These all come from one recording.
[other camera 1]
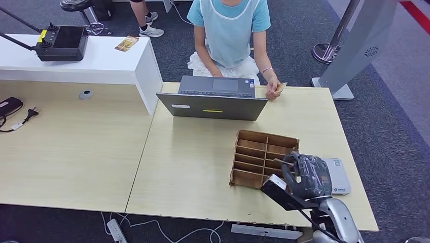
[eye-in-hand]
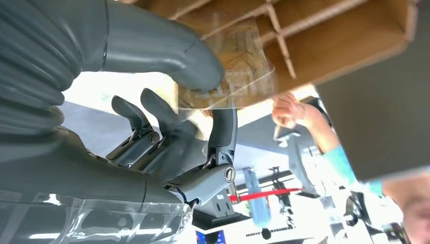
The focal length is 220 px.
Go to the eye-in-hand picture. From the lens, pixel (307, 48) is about 22.4 centimeters away.
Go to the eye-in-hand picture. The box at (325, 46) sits 21.6 centimeters from the camera.
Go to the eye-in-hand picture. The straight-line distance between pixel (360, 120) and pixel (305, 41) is 11.2 centimeters.
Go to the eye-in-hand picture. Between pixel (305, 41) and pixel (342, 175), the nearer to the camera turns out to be pixel (305, 41).
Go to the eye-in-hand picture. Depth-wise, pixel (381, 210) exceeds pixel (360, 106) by 145.7 centimeters.
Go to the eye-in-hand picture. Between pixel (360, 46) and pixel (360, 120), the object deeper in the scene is pixel (360, 120).
